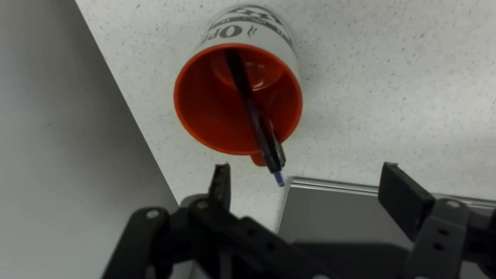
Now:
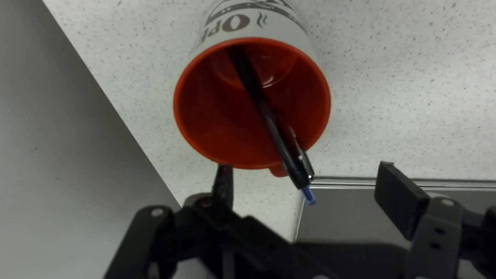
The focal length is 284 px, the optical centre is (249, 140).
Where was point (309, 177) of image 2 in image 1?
[281, 164]
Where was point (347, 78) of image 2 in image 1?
[330, 89]
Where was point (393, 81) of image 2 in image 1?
[370, 96]
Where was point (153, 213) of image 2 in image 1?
on the gripper
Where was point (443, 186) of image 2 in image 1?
hidden
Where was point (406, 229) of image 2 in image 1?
on the gripper
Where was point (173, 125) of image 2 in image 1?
[174, 117]
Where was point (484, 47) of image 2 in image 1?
[450, 73]
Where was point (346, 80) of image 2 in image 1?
[329, 91]
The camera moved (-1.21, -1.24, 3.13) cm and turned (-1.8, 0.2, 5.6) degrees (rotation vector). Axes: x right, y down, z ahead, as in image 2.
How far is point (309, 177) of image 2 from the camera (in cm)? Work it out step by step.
Same point in image 1: (281, 164)
Lens distortion: small
Without the rotation = (281, 164) rotated by (1.8, -0.2, -5.6) degrees = (282, 152)
Parallax in x = 282 - 309 = -27 px
Pixels from centre = 282 - 249 = 33 px
Depth = (focal length * move right - pixels from centre * move ahead) / parallax = (284 * (-1.21) - 33 * 3.13) / (-27) = (-343.64 - 103.29) / (-27) = -446.93 / (-27) = 16.6 cm
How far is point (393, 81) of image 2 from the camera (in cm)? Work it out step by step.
Same point in image 1: (370, 96)
Lens distortion: small
Without the rotation = (370, 96) rotated by (1.8, -0.2, -5.6) degrees = (364, 75)
Parallax in x = 364 - 393 = -29 px
Pixels from centre = 364 - 249 = 115 px
Depth = (focal length * move right - pixels from centre * move ahead) / parallax = (284 * (-1.21) - 115 * 3.13) / (-29) = (-343.64 - 359.95) / (-29) = -703.59 / (-29) = 24.3 cm
